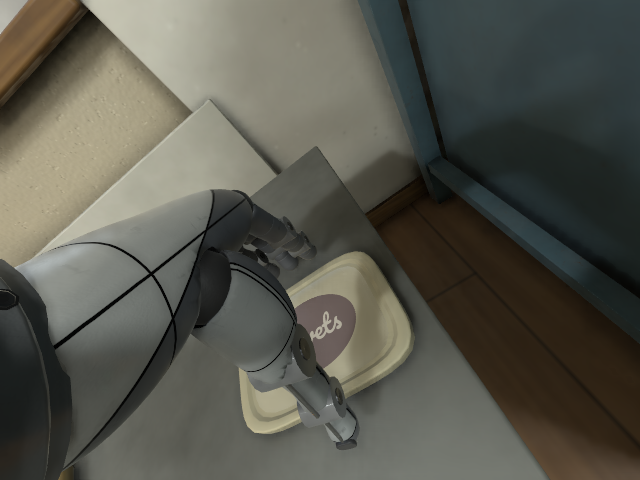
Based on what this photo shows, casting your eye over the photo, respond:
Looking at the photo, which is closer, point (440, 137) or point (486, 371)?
point (486, 371)

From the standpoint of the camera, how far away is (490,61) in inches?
12.44

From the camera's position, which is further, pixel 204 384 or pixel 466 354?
pixel 466 354

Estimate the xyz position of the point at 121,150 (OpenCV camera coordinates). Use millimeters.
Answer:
(-366, -165, 496)

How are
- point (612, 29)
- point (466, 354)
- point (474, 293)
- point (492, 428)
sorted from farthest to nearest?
point (474, 293), point (466, 354), point (612, 29), point (492, 428)

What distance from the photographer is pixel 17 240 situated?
547 mm

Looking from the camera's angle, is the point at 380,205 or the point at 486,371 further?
the point at 380,205

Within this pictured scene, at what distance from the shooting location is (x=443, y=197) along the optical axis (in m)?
0.684

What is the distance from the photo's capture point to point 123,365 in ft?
0.171

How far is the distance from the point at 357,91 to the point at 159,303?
557mm

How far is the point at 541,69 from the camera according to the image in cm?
26.4

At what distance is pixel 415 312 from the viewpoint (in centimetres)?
17.4

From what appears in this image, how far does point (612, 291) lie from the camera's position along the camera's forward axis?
33.1cm

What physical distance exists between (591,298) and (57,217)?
35.71 inches

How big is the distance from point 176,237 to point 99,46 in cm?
51.8

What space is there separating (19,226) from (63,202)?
10.3cm

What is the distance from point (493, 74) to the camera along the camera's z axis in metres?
0.324

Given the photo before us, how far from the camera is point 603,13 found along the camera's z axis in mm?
194

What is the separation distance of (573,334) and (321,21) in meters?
0.650

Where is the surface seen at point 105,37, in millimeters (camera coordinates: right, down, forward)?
(-315, -297, 394)

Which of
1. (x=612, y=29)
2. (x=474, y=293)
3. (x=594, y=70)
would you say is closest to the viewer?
(x=612, y=29)

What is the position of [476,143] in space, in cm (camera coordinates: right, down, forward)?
(26.5, -16.3, 45.5)

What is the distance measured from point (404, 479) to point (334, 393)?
60 mm
